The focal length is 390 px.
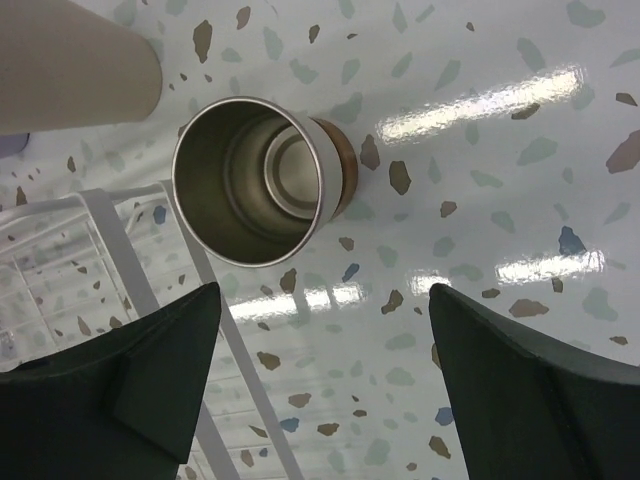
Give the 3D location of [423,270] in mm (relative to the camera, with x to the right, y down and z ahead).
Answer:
(60, 15, 247)

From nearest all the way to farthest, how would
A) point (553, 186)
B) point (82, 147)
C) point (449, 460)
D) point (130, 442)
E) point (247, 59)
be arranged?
point (130, 442), point (553, 186), point (247, 59), point (449, 460), point (82, 147)

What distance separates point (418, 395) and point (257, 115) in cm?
20.8

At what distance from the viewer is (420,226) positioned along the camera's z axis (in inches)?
9.48

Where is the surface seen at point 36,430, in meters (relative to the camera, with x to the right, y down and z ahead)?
(-0.044, 0.028, 0.058)

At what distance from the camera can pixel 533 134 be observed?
0.210 metres

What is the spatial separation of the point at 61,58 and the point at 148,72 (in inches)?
2.71

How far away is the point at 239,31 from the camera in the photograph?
0.246 meters

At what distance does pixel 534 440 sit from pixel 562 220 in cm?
17.6

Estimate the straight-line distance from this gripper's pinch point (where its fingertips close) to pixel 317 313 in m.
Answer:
0.132

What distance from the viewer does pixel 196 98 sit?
0.266m

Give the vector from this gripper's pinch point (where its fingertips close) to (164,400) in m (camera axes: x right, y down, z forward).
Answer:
(-0.040, 0.022, -0.050)

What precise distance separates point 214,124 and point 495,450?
17.3 cm

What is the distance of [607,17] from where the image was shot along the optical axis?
0.188 meters

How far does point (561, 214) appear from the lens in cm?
21.5

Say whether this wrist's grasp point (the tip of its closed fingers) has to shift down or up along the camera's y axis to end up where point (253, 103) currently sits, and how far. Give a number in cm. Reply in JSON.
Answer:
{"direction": "up", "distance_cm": 8.0}

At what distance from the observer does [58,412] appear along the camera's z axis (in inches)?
2.42

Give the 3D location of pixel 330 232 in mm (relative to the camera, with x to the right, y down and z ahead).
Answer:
(2, -9, 260)

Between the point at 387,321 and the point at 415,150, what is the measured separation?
112 mm

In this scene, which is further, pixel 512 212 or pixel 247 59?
pixel 247 59

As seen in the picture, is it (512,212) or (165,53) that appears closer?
(512,212)

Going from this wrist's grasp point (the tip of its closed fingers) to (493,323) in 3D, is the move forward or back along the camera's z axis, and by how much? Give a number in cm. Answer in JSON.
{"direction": "back", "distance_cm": 4.9}

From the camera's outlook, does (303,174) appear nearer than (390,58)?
No

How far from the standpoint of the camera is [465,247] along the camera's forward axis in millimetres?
236

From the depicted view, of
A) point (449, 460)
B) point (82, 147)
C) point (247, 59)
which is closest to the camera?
point (247, 59)

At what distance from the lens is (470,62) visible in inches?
8.29

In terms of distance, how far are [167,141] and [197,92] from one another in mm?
43
